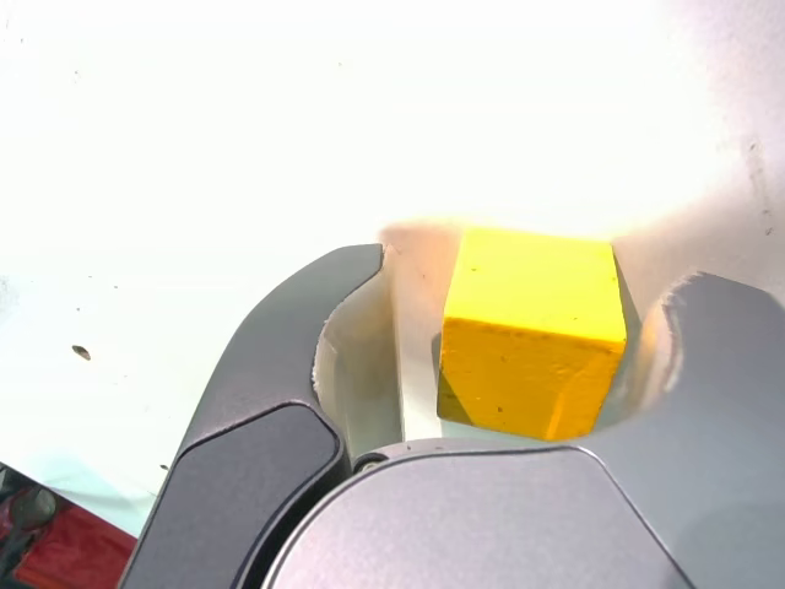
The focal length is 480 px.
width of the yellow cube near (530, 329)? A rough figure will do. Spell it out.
Four centimetres.
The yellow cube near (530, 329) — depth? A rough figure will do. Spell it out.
Ten centimetres.
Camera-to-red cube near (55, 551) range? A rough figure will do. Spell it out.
One hundred thirty centimetres.
